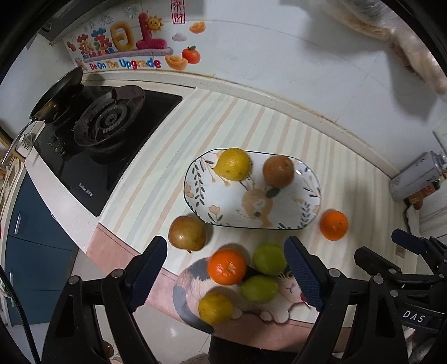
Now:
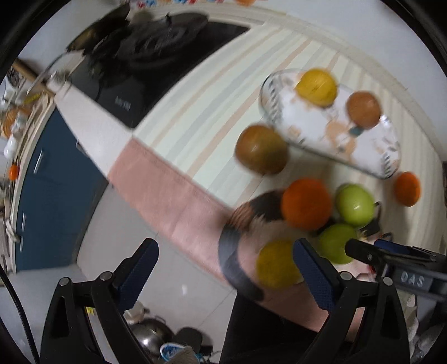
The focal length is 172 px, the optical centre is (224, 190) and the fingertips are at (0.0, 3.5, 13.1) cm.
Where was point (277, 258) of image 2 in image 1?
[215, 304]
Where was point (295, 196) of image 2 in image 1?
[216, 262]
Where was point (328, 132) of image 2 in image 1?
[245, 202]
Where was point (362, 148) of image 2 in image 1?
[278, 207]
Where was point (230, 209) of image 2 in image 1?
[175, 275]
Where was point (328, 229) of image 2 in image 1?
[247, 280]
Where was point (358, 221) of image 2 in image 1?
[271, 271]
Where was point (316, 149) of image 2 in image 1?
[233, 221]
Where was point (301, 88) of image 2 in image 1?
[217, 171]
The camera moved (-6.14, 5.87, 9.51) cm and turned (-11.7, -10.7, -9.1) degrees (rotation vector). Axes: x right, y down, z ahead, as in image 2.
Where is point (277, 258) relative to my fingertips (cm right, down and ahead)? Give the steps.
Match in image 1: (215, 304)
Lens distortion: too large to triangulate
Estimated depth ~ 16.7 cm
Right of the camera ~ 5.6 cm
Down from the camera ~ 7.3 cm
Offset = (right, down, depth) - fingertips = (5.6, 7.3, 16.7) - (0.0, 3.5, 13.1) = (5.6, 3.8, 3.6) cm
If I closed now, would that point be between the fingertips? no
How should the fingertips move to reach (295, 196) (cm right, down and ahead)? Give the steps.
Match in image 1: (216, 262)
Lens distortion: too large to triangulate
Estimated depth ~ 17.9 cm
Right of the camera ~ 7.9 cm
Down from the camera ~ 0.6 cm
Offset = (right, down, depth) - fingertips = (7.9, 0.6, 17.9) - (0.0, 3.5, 13.1) = (7.9, -2.9, 4.8) cm
If I closed now, would that point be between the fingertips? no
